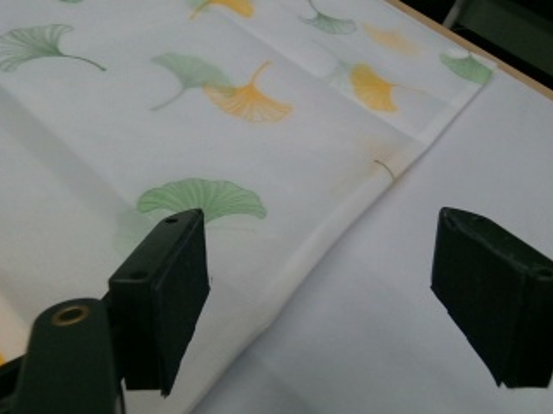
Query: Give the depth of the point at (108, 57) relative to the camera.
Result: Around 23.4 centimetres.
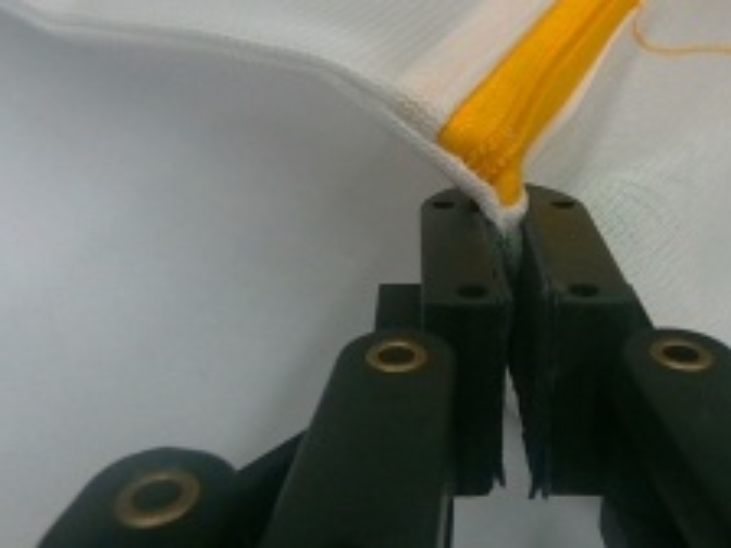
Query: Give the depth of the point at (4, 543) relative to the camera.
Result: Around 10.9 centimetres.
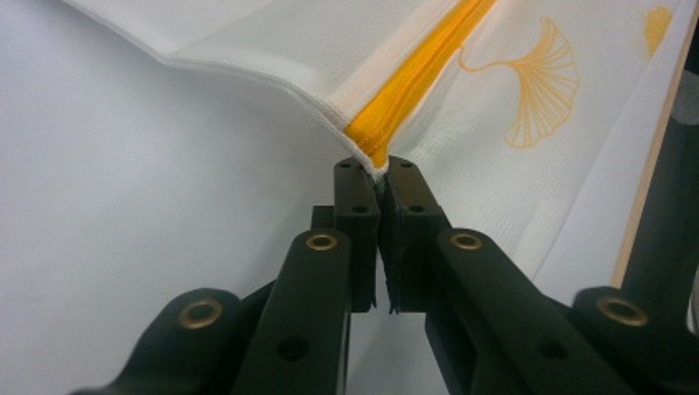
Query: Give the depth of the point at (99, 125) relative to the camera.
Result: Around 12.6 centimetres.
